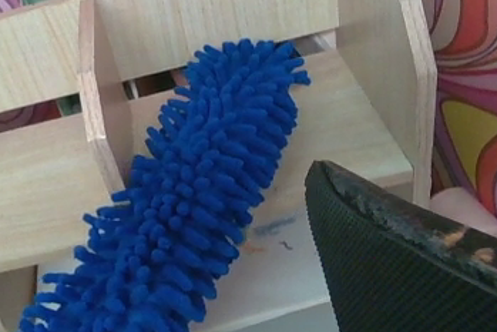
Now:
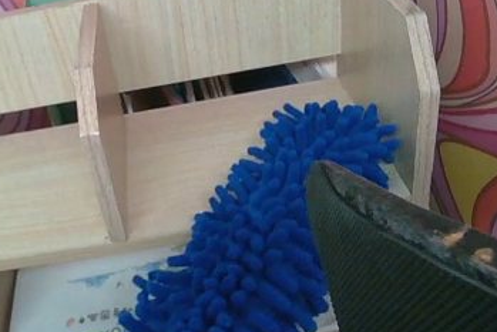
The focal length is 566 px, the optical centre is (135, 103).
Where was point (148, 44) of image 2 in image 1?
[147, 33]
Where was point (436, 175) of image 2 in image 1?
[439, 134]
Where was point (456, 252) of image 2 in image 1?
on the gripper
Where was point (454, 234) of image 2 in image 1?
on the gripper
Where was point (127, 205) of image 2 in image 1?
hidden
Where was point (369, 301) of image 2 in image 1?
on the gripper
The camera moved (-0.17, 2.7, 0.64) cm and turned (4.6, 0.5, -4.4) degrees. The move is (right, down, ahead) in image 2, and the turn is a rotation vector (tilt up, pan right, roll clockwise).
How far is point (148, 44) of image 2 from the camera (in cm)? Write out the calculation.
Same point in image 1: (147, 33)
Lens distortion: small
With the camera's turn undone = (147, 33) rotated by (-4.6, -0.5, 4.4) degrees = (146, 80)
Disparity in y = 80 − 44 = 36 px
Pixels from centre = 80 − 103 = -23 px
Depth = (focal length × move down − pixels from centre × move ahead) / disparity = (566 × 2.7 − (-23) × 0.64) / 36 = (1528.2 − (-14.72)) / 36 = 1542.92 / 36 = 42.9 cm
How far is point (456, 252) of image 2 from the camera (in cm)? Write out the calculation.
Same point in image 1: it moves with the camera, so can't triangulate
Depth by eye ≈ 8.5 cm
